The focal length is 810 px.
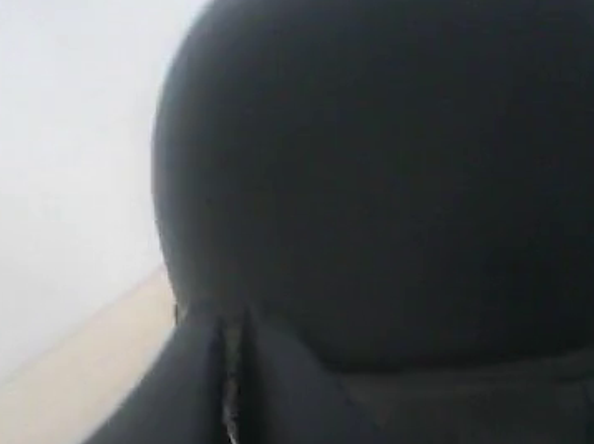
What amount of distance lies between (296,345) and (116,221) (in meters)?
0.608

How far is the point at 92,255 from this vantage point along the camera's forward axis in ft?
2.258

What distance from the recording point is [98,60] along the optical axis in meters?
0.618

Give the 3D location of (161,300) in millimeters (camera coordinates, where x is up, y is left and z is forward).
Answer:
(-69, 118, 709)

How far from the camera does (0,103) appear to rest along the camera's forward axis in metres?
0.584

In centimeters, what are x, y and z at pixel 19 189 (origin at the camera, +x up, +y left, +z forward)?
(2.5, 21.6, 62.0)

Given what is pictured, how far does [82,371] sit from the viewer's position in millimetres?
669

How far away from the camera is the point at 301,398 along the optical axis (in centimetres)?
8.8

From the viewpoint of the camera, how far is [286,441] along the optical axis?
8.0cm

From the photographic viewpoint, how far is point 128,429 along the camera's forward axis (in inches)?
3.14

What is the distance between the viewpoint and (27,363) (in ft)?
2.258

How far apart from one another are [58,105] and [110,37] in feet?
0.216

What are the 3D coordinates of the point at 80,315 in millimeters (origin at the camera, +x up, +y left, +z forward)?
(-82, 189, 706)

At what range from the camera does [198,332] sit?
10.3 centimetres
